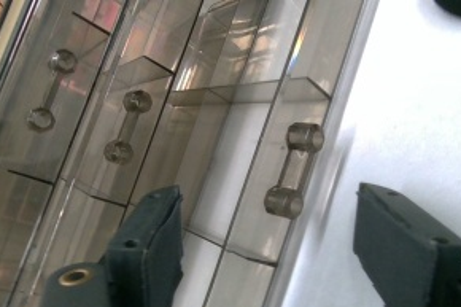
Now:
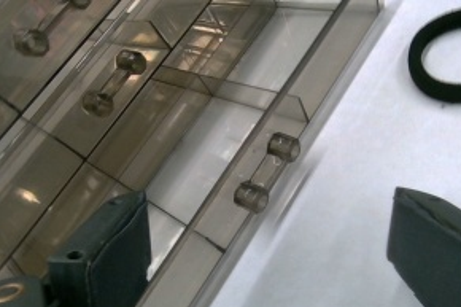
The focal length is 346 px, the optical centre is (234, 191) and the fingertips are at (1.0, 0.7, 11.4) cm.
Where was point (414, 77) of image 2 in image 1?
[441, 1]
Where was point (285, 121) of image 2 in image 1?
[300, 108]
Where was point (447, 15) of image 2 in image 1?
out of view
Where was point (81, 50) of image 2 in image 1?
[90, 105]
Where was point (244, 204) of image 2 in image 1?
[275, 212]
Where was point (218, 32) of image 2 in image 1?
[218, 37]
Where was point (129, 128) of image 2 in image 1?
[158, 162]
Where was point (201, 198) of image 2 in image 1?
[231, 214]
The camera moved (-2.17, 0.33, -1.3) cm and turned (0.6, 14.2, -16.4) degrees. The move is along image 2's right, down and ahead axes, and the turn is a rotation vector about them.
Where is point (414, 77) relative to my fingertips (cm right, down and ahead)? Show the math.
Match in image 1: (441, 1)
Lens distortion: small
Without the rotation = (441, 1) rotated by (-0.6, -14.2, 16.4) degrees = (375, 74)
Disparity in x = 375 - 414 = -39 px
Pixels from centre = 375 - 234 = 141 px
Depth = (focal length * move right - pixels from centre * move ahead) / disparity = (346 * (-2.17) - 141 * (-1.3)) / (-39) = (-750.82 - (-183.3)) / (-39) = -567.52 / (-39) = 14.6 cm
Right of the camera = (x - centre x) * depth / focal length = (414 - 234) * 14.6 / 346 = 7.6 cm
Down from the camera = (y - centre y) * depth / focal length = (77 - 191) * 14.6 / 346 = -4.8 cm
Offset = (right, down, depth) - fingertips = (7.6, -4.8, 14.6) - (1.0, 0.7, 11.4) = (6.6, -5.5, 3.2) cm
Between the fingers? no
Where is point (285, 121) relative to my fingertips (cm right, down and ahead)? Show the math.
Match in image 1: (300, 108)
Lens distortion: small
Without the rotation = (300, 108) rotated by (-0.6, -14.2, 16.4) degrees = (234, 123)
Disparity in x = 234 - 285 = -51 px
Pixels from centre = 234 - 234 = 0 px
Depth = (focal length * move right - pixels from centre * move ahead) / disparity = (346 * (-2.17) - 0 * (-1.3)) / (-51) = (-750.82 - 0) / (-51) = -750.82 / (-51) = 14.7 cm
Right of the camera = (x - centre x) * depth / focal length = (285 - 234) * 14.7 / 346 = 2.2 cm
Down from the camera = (y - centre y) * depth / focal length = (121 - 191) * 14.7 / 346 = -3.0 cm
Offset = (right, down, depth) - fingertips = (2.2, -3.0, 14.7) - (1.0, 0.7, 11.4) = (1.2, -3.7, 3.3) cm
Between the fingers? no
